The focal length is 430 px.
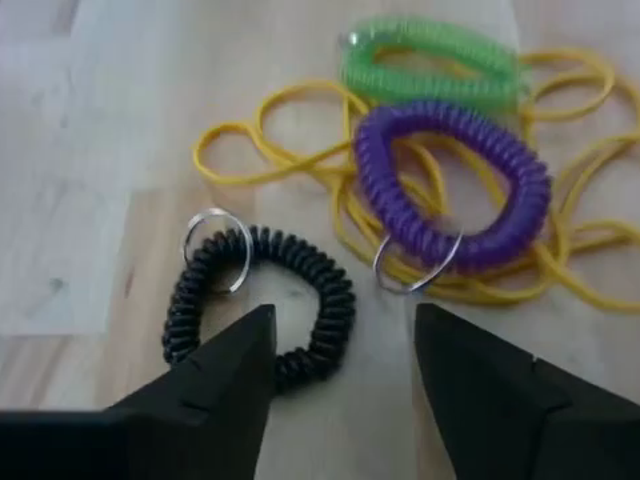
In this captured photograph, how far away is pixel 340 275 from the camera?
0.370 ft

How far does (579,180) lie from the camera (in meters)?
0.12

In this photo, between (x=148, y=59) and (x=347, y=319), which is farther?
(x=148, y=59)

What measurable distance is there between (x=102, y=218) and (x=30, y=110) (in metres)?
0.07

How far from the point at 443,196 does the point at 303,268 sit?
0.142 ft

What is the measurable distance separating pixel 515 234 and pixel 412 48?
0.252 feet

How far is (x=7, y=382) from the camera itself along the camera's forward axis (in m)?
0.12

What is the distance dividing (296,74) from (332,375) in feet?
0.34

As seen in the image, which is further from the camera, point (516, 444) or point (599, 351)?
point (599, 351)

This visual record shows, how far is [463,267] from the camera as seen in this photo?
0.10 meters

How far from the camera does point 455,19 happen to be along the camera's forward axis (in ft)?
0.49

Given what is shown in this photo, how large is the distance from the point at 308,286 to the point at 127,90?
0.11 meters

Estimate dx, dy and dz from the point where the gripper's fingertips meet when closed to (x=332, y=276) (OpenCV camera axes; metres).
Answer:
(-0.004, -0.011, 0.003)

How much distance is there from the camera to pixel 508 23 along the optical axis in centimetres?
14.7

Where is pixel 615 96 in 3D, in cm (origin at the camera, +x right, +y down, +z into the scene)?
(8.8, -4.3, 12.9)

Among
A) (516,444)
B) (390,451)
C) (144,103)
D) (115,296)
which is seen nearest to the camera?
(516,444)

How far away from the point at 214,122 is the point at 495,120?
0.296ft

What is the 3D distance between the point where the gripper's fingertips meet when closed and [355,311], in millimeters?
3

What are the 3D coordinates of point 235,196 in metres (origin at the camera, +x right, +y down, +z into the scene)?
(-0.025, -0.013, 0.129)

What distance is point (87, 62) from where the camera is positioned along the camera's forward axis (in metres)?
0.17

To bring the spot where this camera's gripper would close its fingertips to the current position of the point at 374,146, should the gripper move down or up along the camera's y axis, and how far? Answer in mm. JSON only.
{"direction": "up", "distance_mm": 46}

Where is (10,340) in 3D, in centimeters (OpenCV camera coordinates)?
(-9.0, 2.9, 12.1)

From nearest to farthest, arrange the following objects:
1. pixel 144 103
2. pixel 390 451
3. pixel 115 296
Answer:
pixel 390 451, pixel 115 296, pixel 144 103

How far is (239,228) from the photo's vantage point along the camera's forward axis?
0.12m

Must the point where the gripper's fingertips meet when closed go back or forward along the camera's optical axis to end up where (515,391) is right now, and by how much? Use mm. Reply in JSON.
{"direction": "back", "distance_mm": 44}

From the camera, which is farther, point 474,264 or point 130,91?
point 130,91

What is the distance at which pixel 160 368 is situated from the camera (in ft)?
0.37
